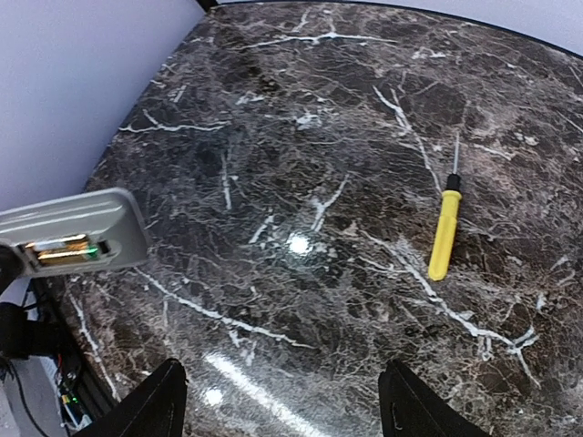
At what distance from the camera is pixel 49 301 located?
0.47 meters

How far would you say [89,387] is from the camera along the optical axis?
0.37m

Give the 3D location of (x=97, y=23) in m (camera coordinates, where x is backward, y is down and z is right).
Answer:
(-0.455, -0.385, -0.364)

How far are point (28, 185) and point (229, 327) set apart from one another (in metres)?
0.49

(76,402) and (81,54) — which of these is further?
(81,54)

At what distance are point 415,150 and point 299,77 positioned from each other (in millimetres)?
194

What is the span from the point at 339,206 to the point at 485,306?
174 mm

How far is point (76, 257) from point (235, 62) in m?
0.43

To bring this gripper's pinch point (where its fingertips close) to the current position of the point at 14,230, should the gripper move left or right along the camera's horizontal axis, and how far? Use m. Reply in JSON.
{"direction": "left", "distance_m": 0.152}

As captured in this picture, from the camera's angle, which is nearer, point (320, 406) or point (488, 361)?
point (488, 361)

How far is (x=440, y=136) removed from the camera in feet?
0.96

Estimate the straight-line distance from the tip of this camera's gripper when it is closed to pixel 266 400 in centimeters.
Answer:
22.5

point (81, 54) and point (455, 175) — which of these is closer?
point (455, 175)

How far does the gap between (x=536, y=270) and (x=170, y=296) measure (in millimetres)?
400

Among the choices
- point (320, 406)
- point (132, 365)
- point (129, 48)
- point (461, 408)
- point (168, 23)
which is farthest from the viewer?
point (168, 23)

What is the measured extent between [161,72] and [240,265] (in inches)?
18.17

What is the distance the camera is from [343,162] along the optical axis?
1.080 feet

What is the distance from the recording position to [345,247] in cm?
29.9

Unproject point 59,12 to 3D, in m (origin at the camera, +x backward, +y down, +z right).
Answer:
(-0.383, -0.381, -0.411)

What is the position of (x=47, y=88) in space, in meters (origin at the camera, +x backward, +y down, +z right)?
(-0.433, -0.244, -0.439)

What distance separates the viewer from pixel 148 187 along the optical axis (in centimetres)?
44.6

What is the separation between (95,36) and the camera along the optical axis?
46.4 centimetres

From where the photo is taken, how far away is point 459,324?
0.23 meters

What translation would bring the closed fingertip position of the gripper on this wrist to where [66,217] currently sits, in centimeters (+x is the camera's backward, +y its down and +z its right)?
(-4.1, -5.3, -11.2)

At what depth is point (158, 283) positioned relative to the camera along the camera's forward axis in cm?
37.7

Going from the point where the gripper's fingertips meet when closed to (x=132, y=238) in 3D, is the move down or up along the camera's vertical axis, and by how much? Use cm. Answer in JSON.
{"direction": "up", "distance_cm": 4.2}

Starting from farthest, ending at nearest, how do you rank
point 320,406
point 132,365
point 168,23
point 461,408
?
1. point 168,23
2. point 132,365
3. point 320,406
4. point 461,408
